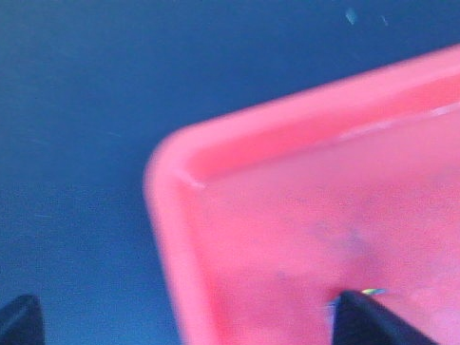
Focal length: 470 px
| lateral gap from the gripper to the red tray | right: 112 millimeters |
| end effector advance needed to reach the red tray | 183 millimeters |
